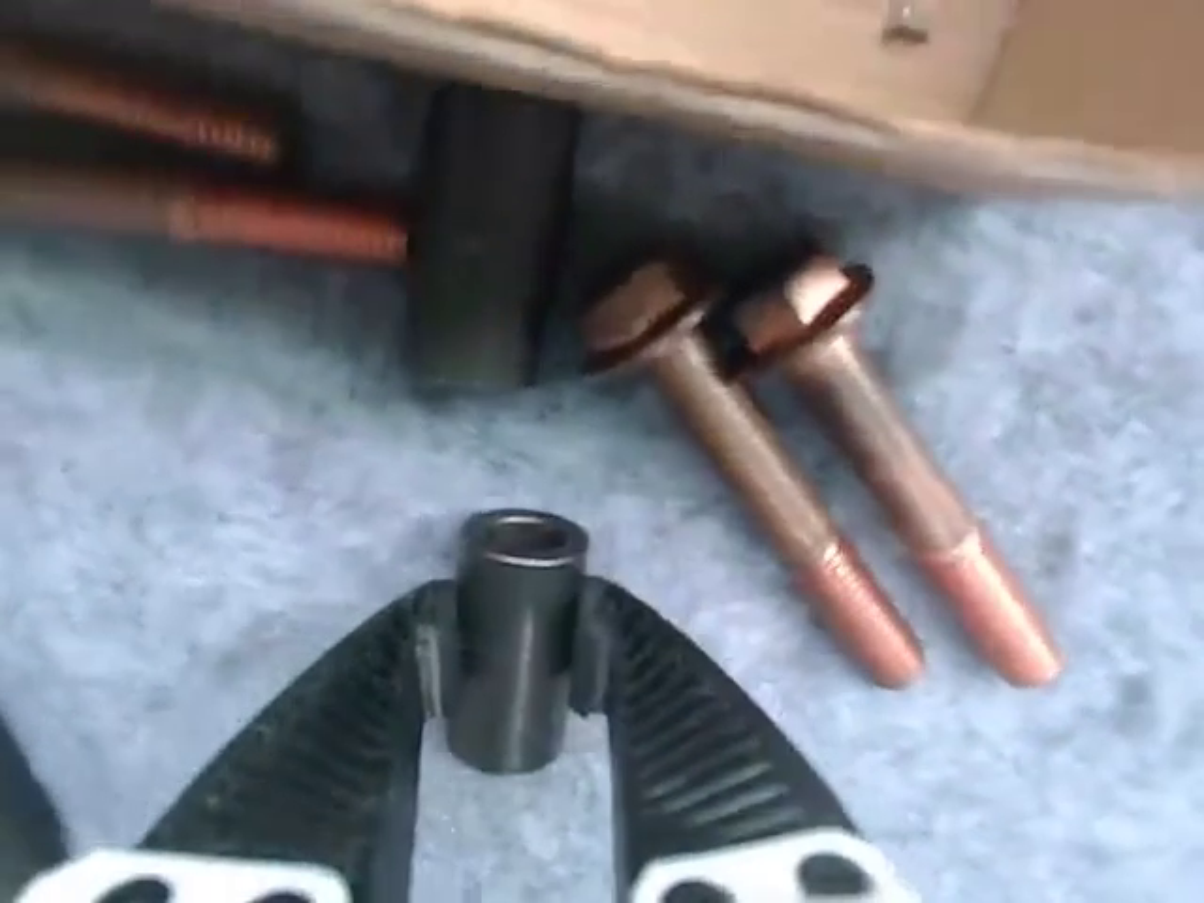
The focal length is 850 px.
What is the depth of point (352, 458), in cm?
12.4
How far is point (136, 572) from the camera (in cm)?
13.0
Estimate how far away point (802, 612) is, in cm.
12.9
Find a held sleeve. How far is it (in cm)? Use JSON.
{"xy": [518, 567], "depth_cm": 10.6}
